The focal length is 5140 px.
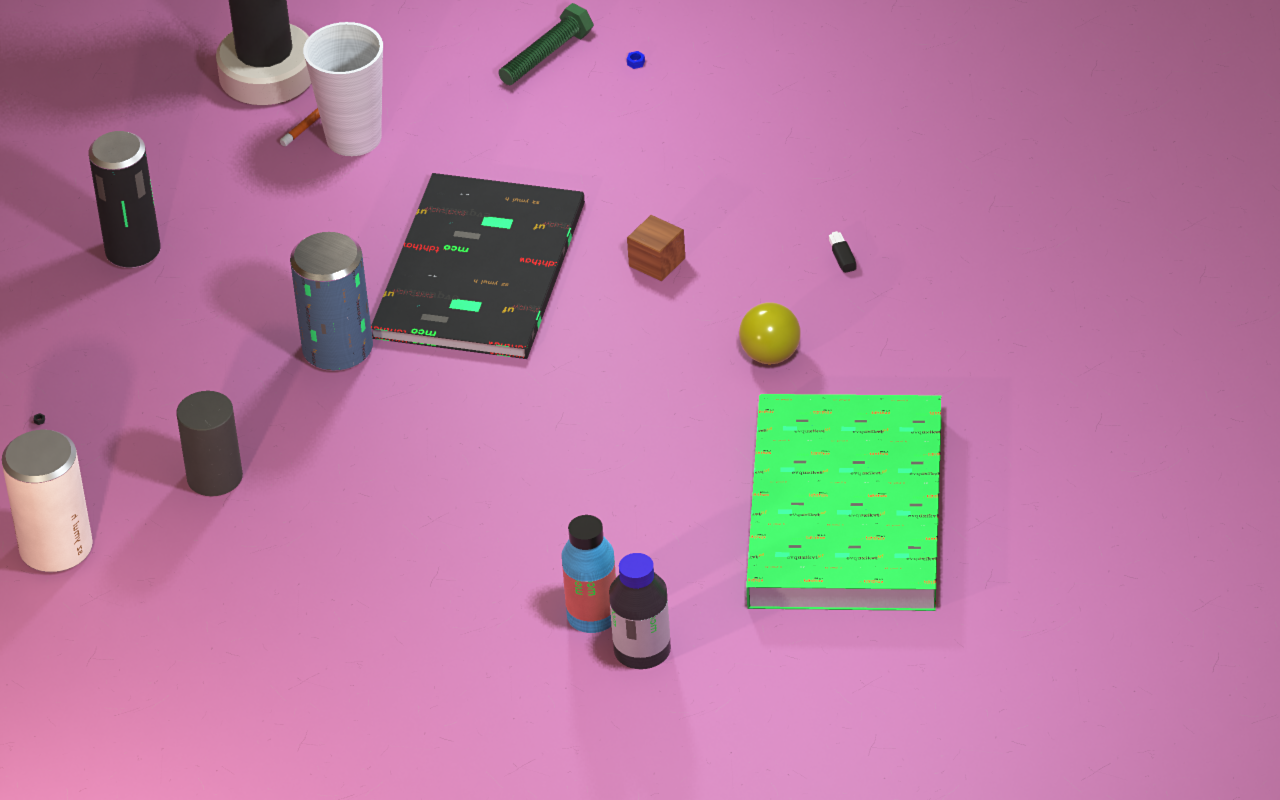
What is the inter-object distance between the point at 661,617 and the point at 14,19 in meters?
1.114

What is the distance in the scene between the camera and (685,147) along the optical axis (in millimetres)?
4956

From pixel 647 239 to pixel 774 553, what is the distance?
41.9cm

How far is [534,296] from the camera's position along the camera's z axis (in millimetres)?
4797

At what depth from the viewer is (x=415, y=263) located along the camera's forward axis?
483.8 cm

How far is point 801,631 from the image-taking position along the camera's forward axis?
4493 mm

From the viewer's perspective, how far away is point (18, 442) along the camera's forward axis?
4.537m

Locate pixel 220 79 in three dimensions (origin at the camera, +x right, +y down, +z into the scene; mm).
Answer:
(-412, -315, 5043)

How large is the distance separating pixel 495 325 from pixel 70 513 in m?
0.465

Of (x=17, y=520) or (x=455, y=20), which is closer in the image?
(x=17, y=520)

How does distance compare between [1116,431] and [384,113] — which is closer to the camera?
[1116,431]

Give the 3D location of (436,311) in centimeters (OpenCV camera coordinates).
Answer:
(-19.0, -8.3, 478.9)

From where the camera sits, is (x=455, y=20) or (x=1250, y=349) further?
(x=455, y=20)

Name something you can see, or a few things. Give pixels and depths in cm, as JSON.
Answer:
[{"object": "cup", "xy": [347, 85], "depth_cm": 489.6}, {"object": "book", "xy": [845, 503], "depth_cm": 456.3}]

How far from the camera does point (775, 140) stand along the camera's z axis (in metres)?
4.957

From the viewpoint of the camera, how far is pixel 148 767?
4.418m

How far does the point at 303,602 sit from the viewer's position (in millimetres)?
4549

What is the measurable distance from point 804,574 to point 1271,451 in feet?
1.486
